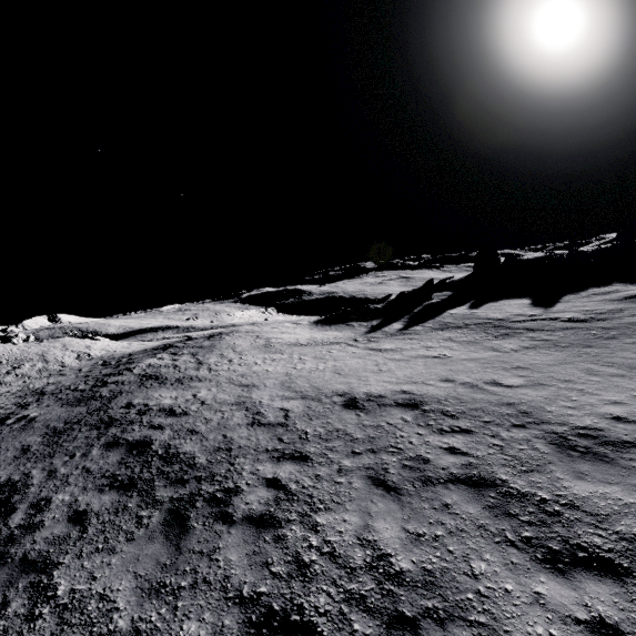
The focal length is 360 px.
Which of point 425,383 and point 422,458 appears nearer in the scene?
point 422,458

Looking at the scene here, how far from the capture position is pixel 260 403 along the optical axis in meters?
12.8

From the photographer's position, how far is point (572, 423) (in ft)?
27.3

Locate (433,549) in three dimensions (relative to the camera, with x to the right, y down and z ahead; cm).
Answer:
(180, 361, 547)

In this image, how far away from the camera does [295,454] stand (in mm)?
8945

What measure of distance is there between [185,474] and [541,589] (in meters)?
7.37

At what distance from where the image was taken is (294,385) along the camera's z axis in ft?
47.2

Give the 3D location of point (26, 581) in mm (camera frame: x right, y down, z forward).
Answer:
(-4923, 4465, 6274)

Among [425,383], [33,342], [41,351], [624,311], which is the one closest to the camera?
[425,383]

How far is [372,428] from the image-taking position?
31.6ft

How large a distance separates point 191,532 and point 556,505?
6.51 metres

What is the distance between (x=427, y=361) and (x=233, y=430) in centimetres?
911

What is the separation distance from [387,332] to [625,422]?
17405 mm

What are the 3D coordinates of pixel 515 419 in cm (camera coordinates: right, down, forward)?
(514, 264, 902)

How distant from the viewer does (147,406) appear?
1405 cm

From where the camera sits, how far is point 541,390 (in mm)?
10595

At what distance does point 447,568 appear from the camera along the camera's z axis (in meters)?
5.10

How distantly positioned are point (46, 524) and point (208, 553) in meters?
4.09

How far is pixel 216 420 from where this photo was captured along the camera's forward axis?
38.6 ft

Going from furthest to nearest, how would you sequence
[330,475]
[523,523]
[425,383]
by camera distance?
[425,383] → [330,475] → [523,523]

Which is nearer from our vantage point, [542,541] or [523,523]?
[542,541]

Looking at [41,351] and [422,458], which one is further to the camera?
[41,351]

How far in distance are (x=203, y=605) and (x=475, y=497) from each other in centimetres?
476
